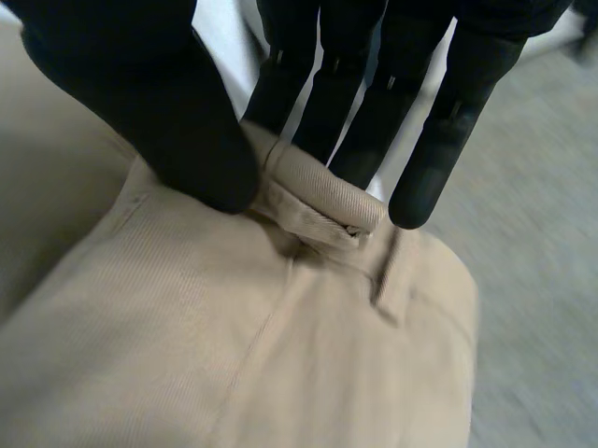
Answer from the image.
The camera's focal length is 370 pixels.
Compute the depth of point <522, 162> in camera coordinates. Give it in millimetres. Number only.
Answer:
696
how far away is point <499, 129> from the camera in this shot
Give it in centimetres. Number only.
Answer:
75
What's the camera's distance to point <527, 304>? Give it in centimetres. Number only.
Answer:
59
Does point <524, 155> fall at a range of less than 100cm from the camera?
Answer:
Yes
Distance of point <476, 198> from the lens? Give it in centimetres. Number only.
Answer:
71
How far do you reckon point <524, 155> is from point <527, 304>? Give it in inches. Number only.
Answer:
12
